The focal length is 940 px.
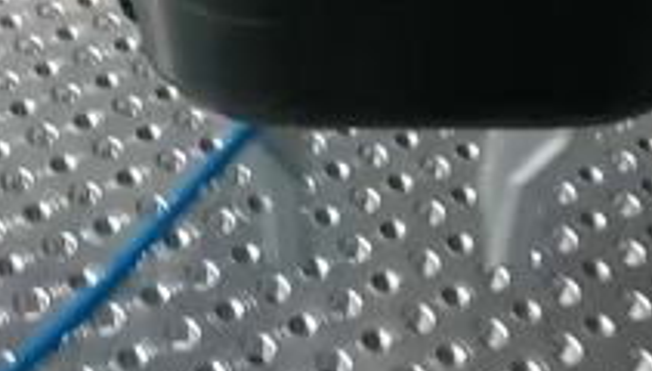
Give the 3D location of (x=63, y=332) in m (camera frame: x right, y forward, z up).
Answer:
(-0.067, 0.241, -0.038)

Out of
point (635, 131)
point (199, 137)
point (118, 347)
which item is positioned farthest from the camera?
point (635, 131)

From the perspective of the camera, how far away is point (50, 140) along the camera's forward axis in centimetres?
29.2

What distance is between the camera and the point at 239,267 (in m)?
0.261

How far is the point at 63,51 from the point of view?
1.046 ft

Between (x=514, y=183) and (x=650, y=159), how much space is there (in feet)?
0.167

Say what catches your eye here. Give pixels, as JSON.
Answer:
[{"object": "cable", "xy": [81, 304]}]

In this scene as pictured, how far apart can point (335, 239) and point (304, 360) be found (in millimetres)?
42

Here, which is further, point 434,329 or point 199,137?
point 199,137

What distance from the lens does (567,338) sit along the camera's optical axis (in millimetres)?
256

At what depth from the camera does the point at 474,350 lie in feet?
0.818

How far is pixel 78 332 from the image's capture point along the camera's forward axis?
0.792ft

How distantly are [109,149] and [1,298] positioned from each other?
0.206 ft

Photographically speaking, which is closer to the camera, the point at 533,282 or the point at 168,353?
the point at 168,353

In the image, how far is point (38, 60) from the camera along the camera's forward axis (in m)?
0.314

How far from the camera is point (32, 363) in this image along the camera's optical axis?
0.767 ft

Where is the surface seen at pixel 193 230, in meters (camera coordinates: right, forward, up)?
(-0.038, 0.269, -0.013)

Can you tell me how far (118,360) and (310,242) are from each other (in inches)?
2.53
